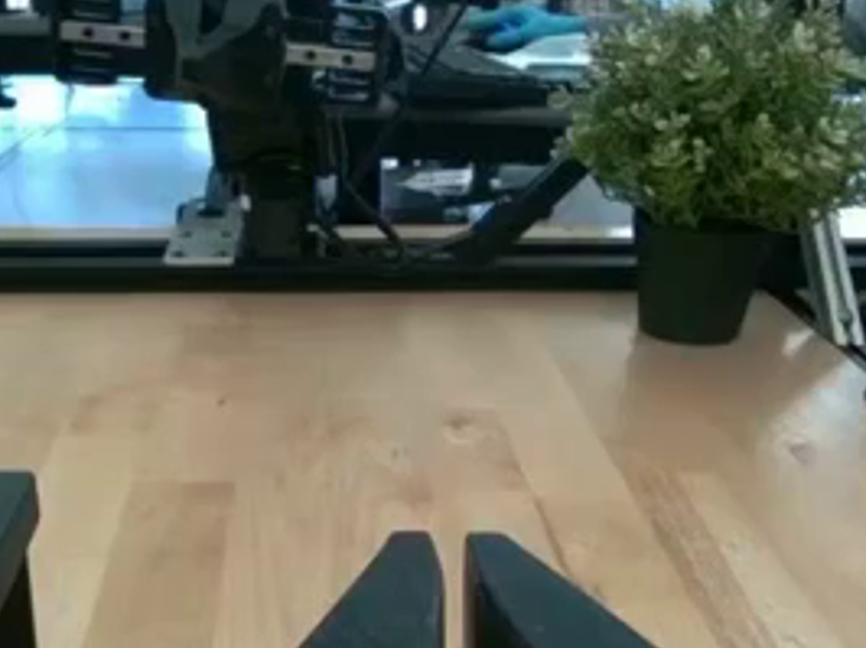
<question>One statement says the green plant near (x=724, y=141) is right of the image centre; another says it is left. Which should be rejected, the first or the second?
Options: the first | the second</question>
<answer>the second</answer>
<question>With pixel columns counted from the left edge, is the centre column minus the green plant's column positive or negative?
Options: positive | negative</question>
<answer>negative</answer>
